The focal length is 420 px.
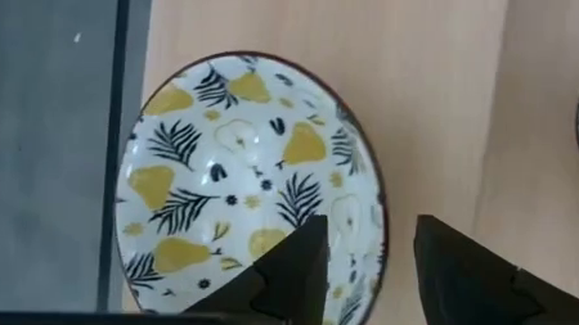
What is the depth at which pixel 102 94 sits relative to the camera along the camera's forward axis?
1715 mm

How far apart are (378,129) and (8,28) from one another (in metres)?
2.367

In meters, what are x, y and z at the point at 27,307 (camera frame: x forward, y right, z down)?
(1.986, -1.167, 0.653)

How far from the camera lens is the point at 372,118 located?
182mm

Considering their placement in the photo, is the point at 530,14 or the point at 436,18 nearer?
the point at 436,18

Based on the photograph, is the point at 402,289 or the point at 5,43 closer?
the point at 402,289

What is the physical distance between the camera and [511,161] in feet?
0.926

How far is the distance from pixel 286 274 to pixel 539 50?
0.930 feet

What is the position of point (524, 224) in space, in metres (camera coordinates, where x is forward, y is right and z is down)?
(0.278, 0.166, 0.044)

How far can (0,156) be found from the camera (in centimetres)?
208.6

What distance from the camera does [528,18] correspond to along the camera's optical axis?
0.276 metres

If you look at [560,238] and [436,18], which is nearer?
[436,18]

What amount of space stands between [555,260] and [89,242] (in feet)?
5.935

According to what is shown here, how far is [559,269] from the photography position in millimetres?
267

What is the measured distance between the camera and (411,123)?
0.173 m

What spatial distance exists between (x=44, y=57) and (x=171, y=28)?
6.498 ft

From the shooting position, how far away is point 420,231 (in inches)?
3.76

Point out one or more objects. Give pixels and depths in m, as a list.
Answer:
- raised wooden shelf [434,95]: 0.168 m
